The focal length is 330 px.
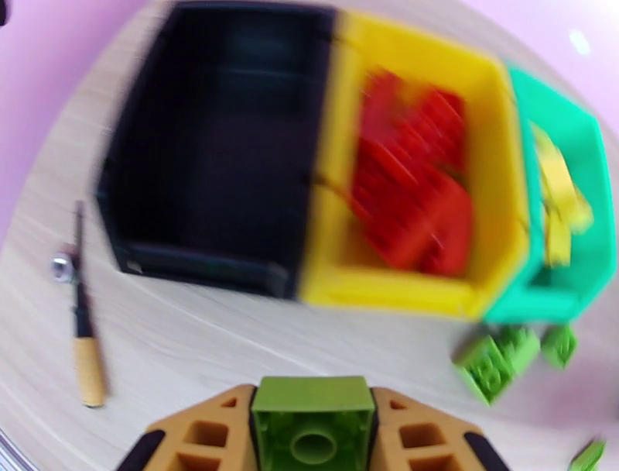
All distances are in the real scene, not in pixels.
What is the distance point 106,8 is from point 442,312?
45.2 centimetres

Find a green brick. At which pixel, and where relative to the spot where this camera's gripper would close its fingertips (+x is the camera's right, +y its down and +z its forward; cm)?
[312,397], offset (-0.3, -1.2, -2.0)

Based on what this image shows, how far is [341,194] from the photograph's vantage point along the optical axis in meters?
0.148

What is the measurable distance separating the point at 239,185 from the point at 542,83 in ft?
0.811

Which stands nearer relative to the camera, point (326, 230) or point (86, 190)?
point (326, 230)

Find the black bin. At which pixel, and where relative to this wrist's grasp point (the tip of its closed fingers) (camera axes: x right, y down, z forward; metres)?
(201, 267), offset (-0.065, -0.034, 0.085)

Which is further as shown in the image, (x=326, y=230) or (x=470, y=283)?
(x=470, y=283)

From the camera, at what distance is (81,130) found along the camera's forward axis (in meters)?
0.217

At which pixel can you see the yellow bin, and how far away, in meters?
[387, 293], 0.182 meters

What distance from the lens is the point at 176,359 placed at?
8.03 inches

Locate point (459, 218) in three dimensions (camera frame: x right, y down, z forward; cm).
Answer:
(9.5, -1.5, 19.6)

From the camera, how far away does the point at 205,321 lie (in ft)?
0.688

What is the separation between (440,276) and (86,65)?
422 mm

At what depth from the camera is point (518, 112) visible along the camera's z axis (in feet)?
0.549

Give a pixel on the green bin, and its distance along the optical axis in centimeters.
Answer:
(534,304), 18.9 centimeters

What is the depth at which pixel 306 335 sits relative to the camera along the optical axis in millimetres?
215

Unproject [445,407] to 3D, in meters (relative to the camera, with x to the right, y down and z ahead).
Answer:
(0.105, 0.132, 0.217)

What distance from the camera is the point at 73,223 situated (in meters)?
0.207

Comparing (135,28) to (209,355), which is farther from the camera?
(135,28)

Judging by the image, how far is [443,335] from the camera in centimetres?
22.4
